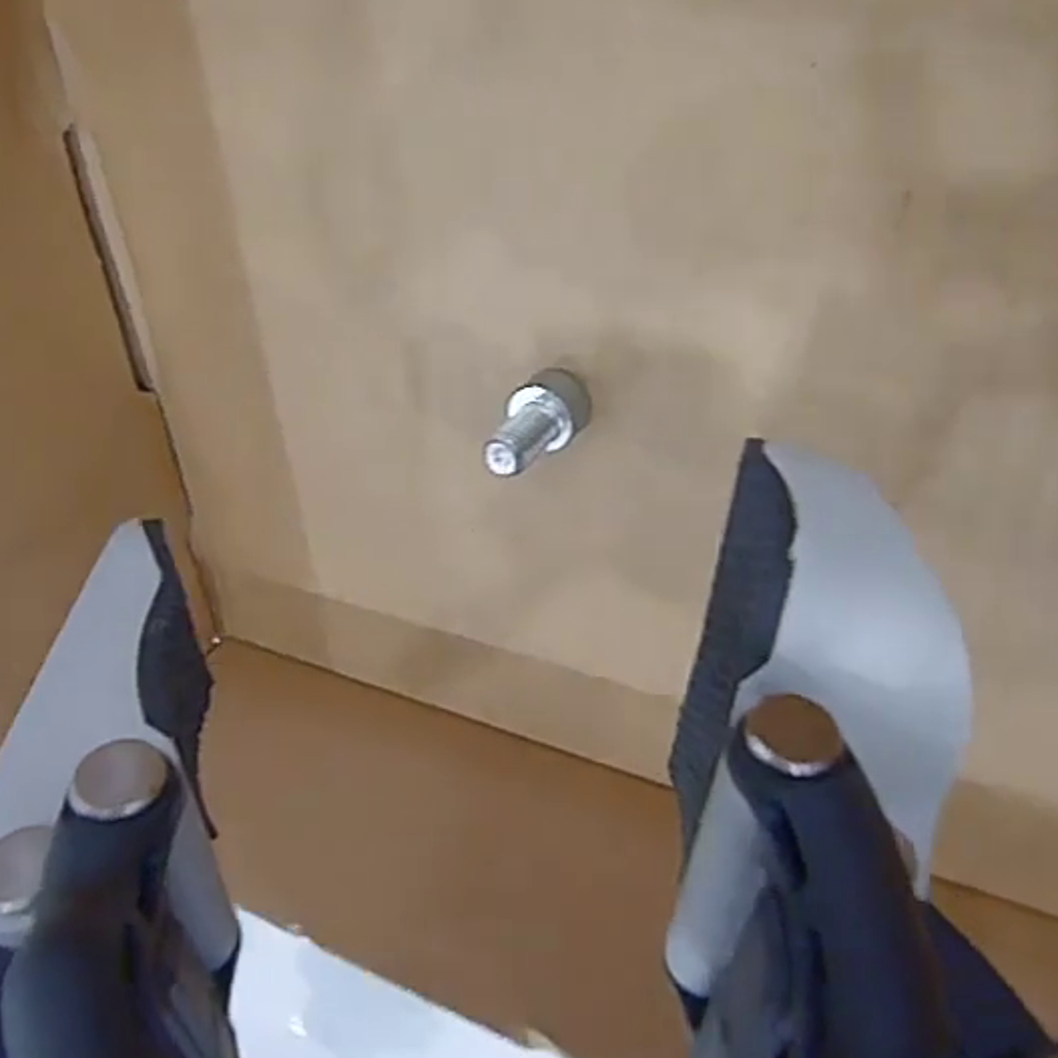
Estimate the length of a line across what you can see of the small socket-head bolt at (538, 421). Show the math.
Actual size ≈ 2.1 cm
Edges: (489, 471), (580, 380)
Apparent size = √((580 - 489)² + (471 - 380)²) = 129 px
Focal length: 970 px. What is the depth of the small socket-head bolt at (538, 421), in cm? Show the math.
Depth = focal length × actual size / apparent size = 970 × 2.1 / 129 = 15.8 cm
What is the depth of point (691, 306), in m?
0.146
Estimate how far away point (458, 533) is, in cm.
19.5
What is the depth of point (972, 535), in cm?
14.3
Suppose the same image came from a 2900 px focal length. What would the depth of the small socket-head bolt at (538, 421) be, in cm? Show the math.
Depth = focal length × actual size / apparent size = 2900 × 2.1 / 129 = 47.2 cm
